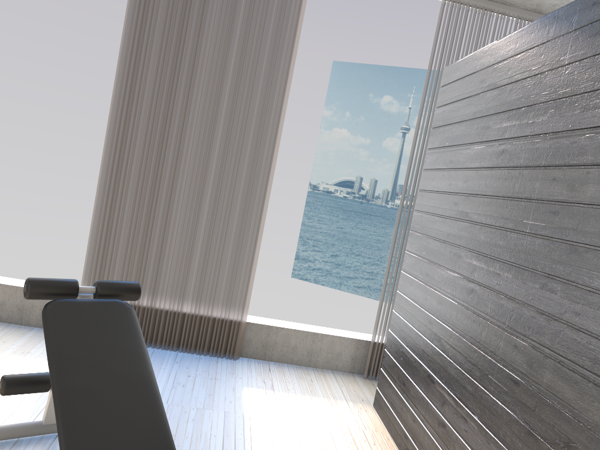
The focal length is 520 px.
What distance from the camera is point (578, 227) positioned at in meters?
1.68

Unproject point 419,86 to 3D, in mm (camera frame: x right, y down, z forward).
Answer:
(7401, -8559, 32095)

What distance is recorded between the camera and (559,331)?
66.0 inches

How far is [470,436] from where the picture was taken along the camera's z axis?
209cm

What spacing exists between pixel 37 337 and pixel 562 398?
306 cm

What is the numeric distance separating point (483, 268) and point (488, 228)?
0.17 m

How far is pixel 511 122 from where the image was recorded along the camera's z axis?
7.27 ft

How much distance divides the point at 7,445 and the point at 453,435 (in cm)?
186

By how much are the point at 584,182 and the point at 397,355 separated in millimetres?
1657

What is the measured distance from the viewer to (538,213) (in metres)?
1.91

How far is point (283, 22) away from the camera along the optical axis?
11.3 ft

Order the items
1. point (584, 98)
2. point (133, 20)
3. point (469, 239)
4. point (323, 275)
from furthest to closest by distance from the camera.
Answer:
1. point (323, 275)
2. point (133, 20)
3. point (469, 239)
4. point (584, 98)

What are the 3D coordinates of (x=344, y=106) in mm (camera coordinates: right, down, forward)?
(2926, -7707, 33919)

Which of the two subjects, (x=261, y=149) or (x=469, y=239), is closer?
(x=469, y=239)

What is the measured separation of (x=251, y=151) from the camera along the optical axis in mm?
3497

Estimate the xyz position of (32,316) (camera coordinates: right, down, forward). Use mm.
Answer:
(-1804, 615, 3505)

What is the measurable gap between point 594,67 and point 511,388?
115cm

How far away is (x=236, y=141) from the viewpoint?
11.4ft

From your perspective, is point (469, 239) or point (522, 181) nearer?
point (522, 181)

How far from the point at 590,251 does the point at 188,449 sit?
1860mm

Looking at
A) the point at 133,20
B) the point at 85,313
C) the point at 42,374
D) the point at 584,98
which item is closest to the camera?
the point at 584,98

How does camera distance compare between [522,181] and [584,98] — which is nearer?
[584,98]

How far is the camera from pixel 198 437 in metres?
2.50
